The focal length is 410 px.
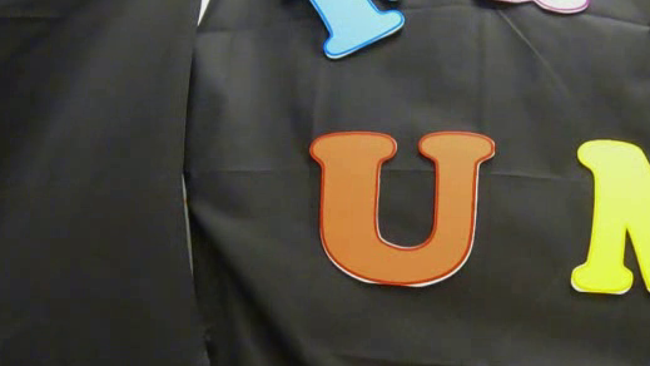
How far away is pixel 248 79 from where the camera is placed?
2.656 ft

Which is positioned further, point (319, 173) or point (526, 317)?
point (319, 173)

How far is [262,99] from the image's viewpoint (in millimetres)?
800

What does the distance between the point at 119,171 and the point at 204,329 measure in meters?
0.398

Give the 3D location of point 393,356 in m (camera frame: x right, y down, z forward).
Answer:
(0.117, 0.348, 0.640)

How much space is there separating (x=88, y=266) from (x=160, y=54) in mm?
474

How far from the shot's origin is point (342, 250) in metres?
0.715

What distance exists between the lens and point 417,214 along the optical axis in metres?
0.688

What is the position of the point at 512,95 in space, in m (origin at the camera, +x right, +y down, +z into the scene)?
(0.316, -0.195, 0.648)

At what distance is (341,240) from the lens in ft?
2.354

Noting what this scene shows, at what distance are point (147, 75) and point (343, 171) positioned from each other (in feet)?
1.493

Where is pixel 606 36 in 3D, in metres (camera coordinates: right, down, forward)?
(0.481, -0.361, 0.575)

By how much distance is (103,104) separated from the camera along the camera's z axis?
2.117 ft

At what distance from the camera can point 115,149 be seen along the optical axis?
66.4cm

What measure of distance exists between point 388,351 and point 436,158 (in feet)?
1.318

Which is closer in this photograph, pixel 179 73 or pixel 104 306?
pixel 104 306

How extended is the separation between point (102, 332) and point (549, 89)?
3.005 feet

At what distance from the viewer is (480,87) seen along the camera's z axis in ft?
2.201

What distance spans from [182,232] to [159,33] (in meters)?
0.477

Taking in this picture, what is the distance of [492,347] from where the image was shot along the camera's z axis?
1.908 ft
